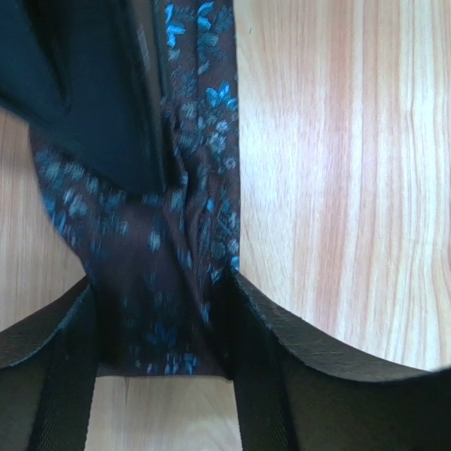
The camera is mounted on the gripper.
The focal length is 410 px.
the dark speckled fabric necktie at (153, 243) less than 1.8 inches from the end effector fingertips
Yes
